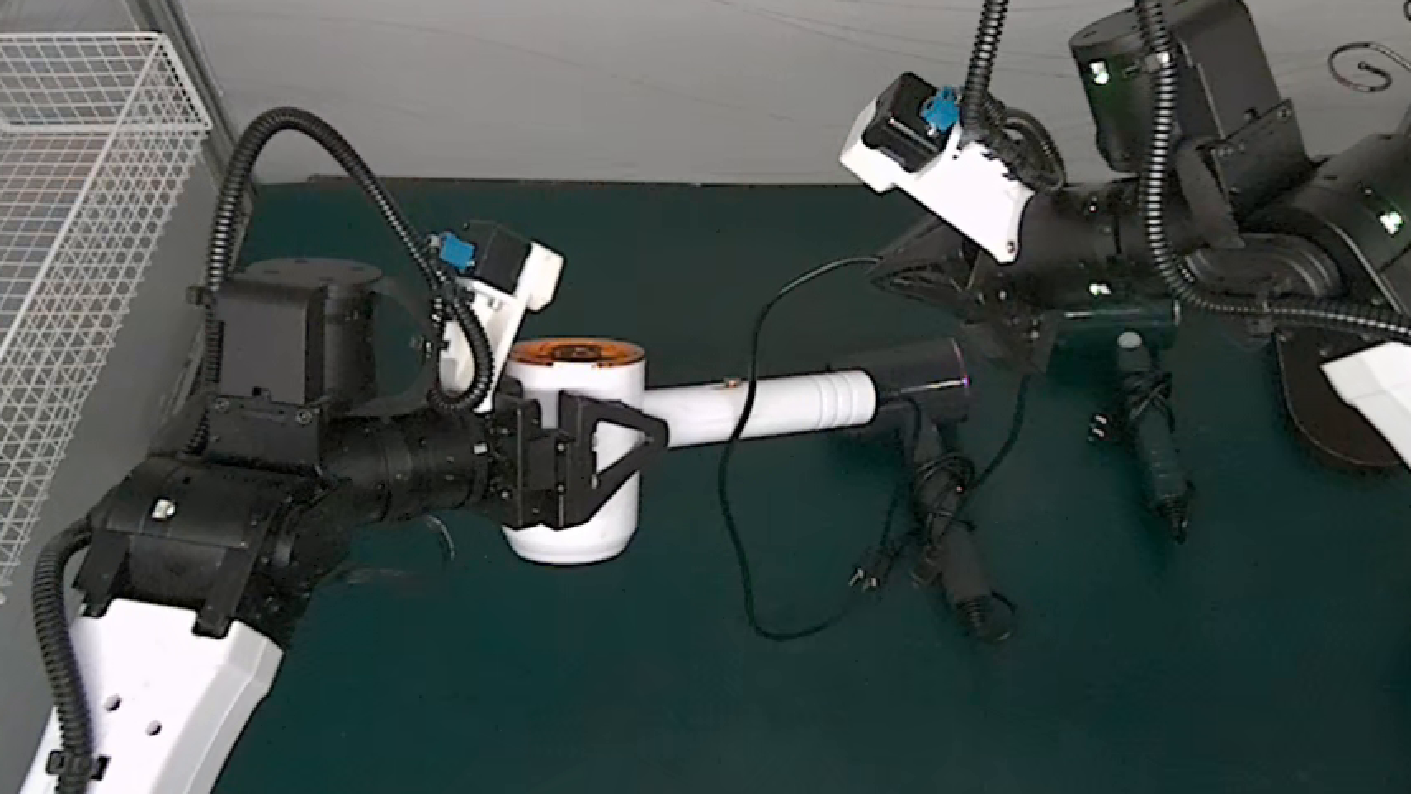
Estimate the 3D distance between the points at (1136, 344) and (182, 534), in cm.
81.3
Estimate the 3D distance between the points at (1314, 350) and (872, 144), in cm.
20.2
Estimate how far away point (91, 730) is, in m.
0.429
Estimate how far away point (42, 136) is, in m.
0.829
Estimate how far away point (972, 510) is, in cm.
98.9
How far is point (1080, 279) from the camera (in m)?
0.541
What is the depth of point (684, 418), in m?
0.684
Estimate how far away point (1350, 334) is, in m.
0.438
